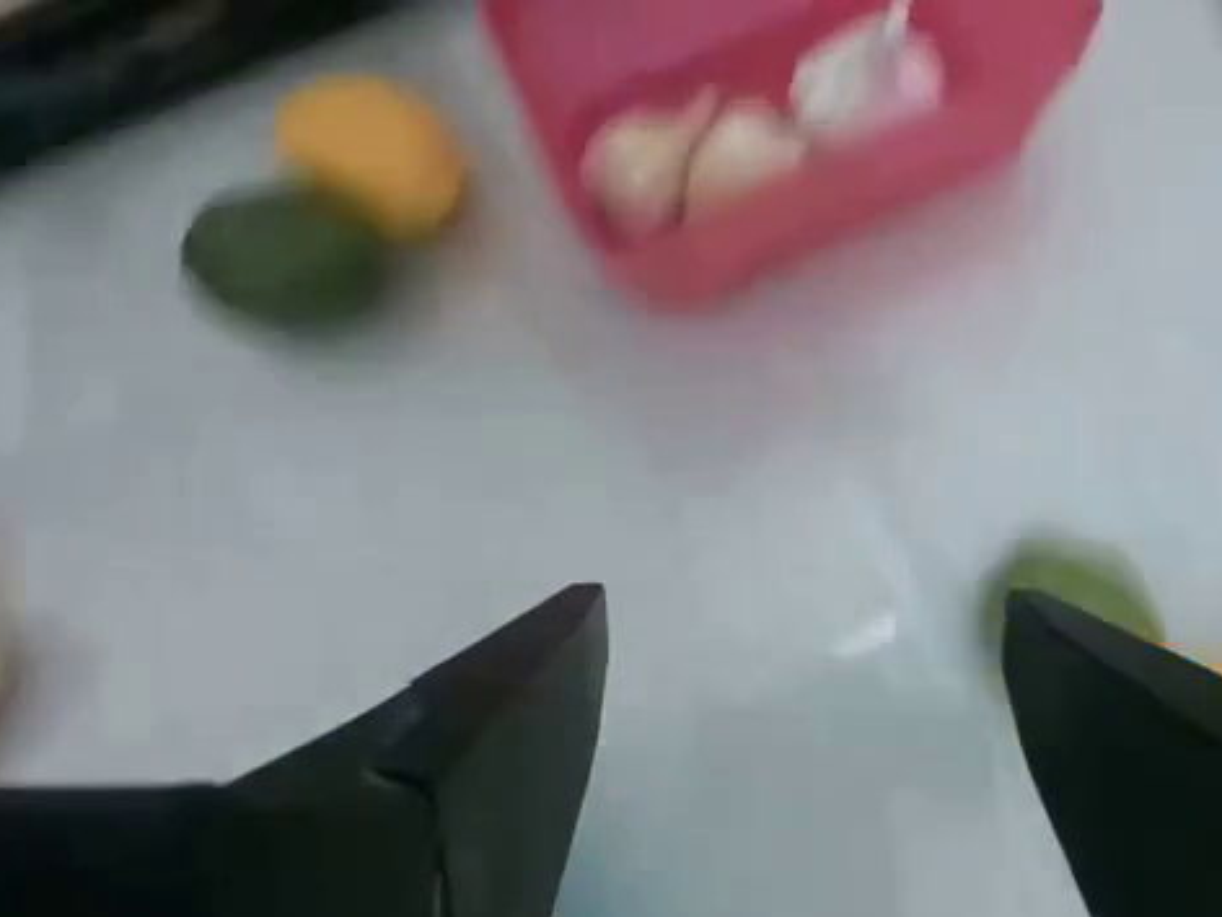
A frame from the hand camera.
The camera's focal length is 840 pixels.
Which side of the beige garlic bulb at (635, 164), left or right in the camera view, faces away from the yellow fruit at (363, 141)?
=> Right
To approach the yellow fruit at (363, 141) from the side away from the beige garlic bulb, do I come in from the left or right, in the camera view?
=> Left
